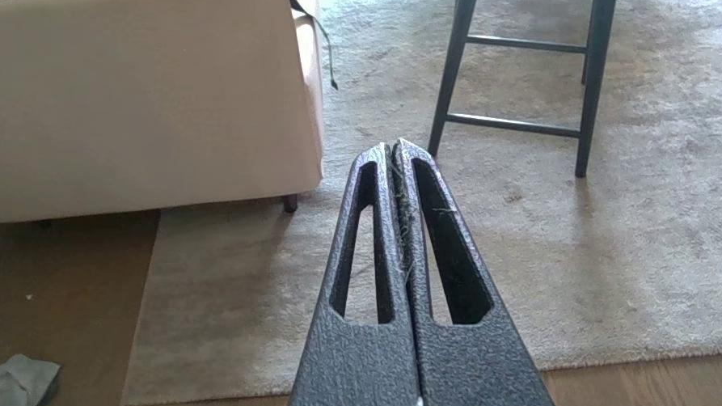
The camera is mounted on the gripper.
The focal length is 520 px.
Between the point at column 566, row 338 and the point at column 498, row 205, the more distant from the lens is the point at column 498, row 205.
Of the point at column 618, row 112 and the cloth at column 19, row 386, nearest the camera position is the cloth at column 19, row 386.
The nearer to the camera, of the point at column 683, row 40 and the point at column 263, row 97, is the point at column 263, row 97.
The point at column 111, row 340 has a depth from the camera of 44.6 inches.
The distance between the lens and the point at column 707, row 255 is 45.4 inches.
